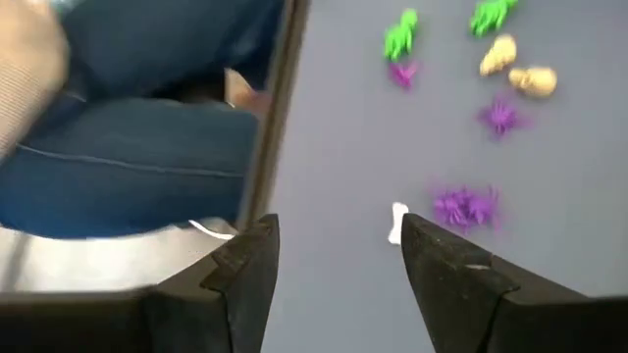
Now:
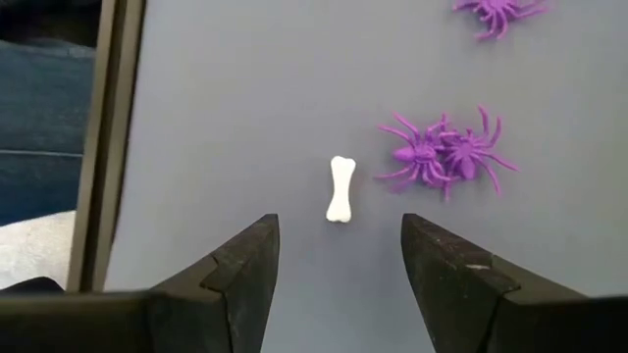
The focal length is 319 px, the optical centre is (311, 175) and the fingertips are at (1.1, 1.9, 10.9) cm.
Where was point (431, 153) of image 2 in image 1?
[455, 205]
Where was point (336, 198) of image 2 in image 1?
[395, 228]
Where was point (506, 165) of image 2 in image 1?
[505, 216]
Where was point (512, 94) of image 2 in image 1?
[510, 173]
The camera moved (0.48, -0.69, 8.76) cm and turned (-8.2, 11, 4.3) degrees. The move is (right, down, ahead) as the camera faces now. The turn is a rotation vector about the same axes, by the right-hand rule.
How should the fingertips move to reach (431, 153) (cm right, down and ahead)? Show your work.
Same point in image 1: (455, 205)
Lens distortion: small
Corrected for the turn = (455, 205) rotated by (8.2, -11, -4.3) degrees = (386, 151)
Parallax in x = 386 - 431 = -45 px
Pixels from centre = 386 - 311 = 75 px
Depth = (focal length * move right - pixels from centre * move ahead) / parallax = (319 * 0.48 - 75 * 8.76) / (-45) = (153.12 - 657) / (-45) = -503.88 / (-45) = 11.2 cm
Right of the camera = (x - centre x) * depth / focal length = (431 - 311) * 11.2 / 319 = 4.2 cm
Down from the camera = (y - centre y) * depth / focal length = (153 - 175) * 11.2 / 319 = -0.8 cm
Offset = (right, down, depth) - fingertips = (4.2, -0.8, 11.2) - (1.1, 1.9, 10.9) = (3.1, -2.7, 0.3) cm
Would the fingertips close on that exact spot? no
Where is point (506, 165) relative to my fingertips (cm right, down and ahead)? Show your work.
Same point in image 1: (505, 216)
Lens distortion: small
Corrected for the turn = (505, 216) rotated by (8.2, -11, -4.3) degrees = (429, 157)
Parallax in x = 429 - 506 = -77 px
Pixels from centre = 429 - 311 = 118 px
Depth = (focal length * move right - pixels from centre * move ahead) / parallax = (319 * 0.48 - 118 * 8.76) / (-77) = (153.12 - 1033.68) / (-77) = -880.56 / (-77) = 11.4 cm
Right of the camera = (x - centre x) * depth / focal length = (506 - 311) * 11.4 / 319 = 7.0 cm
Down from the camera = (y - centre y) * depth / focal length = (165 - 175) * 11.4 / 319 = -0.4 cm
Offset = (right, down, depth) - fingertips = (7.0, -0.4, 11.4) - (1.1, 1.9, 10.9) = (5.9, -2.3, 0.5) cm
Would the fingertips close on that exact spot? no
